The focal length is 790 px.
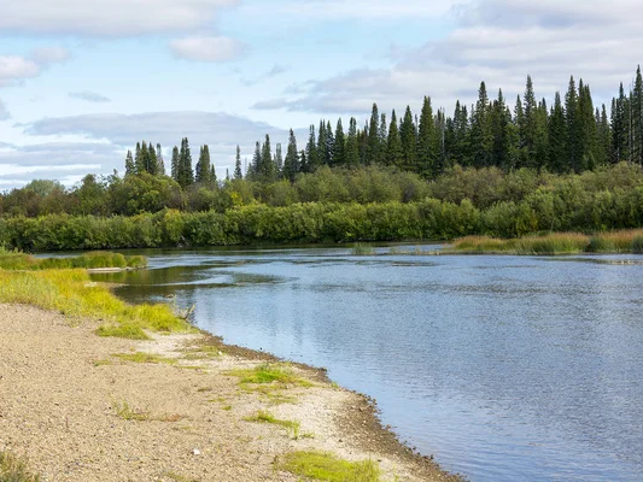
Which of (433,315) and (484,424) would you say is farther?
(433,315)

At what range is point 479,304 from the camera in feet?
126

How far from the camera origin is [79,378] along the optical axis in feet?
57.7

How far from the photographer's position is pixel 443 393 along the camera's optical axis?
1996 cm

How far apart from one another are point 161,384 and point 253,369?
351 centimetres

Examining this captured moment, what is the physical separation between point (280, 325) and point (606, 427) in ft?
58.7

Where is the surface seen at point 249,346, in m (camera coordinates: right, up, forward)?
(-2.53, -3.69, 27.48)

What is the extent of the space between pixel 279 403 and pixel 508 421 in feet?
16.6

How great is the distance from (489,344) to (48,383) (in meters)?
15.7

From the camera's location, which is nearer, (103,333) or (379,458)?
(379,458)

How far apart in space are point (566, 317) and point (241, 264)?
1859 inches

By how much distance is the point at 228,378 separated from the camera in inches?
775

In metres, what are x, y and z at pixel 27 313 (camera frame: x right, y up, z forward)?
(-10.92, -2.71, 29.06)

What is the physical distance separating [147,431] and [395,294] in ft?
102

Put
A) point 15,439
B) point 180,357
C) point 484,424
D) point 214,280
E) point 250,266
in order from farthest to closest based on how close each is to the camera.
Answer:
point 250,266
point 214,280
point 180,357
point 484,424
point 15,439

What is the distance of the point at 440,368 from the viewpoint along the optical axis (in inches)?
910

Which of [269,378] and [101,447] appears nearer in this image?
[101,447]

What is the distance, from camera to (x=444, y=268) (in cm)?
6213

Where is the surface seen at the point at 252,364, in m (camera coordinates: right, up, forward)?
(-1.95, -3.51, 22.35)

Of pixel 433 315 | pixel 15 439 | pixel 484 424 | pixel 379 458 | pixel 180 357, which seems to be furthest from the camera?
pixel 433 315

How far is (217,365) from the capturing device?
2177cm

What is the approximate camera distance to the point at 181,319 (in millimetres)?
32785

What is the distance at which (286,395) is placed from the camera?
1824 centimetres
